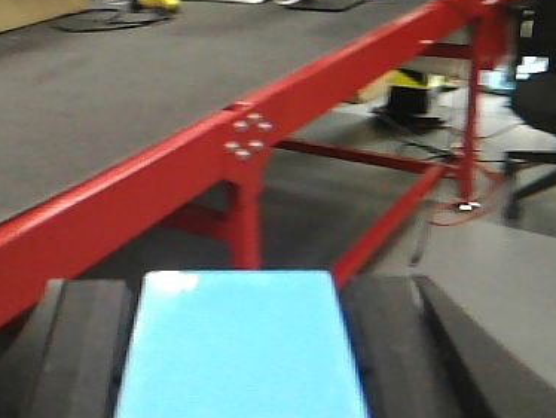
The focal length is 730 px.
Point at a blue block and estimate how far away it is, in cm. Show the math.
Location: (243, 371)
Endpoints: (119, 391), (363, 391)
Size in pixels = 363 − 119 = 244 px
Physical size ≈ 3.0 cm
Distance from the camera = focal length × physical size ÷ size in pixels = 730 × 3.0 ÷ 244 = 9.0 cm
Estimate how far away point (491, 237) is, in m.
2.135
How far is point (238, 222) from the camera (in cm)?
107.5
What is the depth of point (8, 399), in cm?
9.1
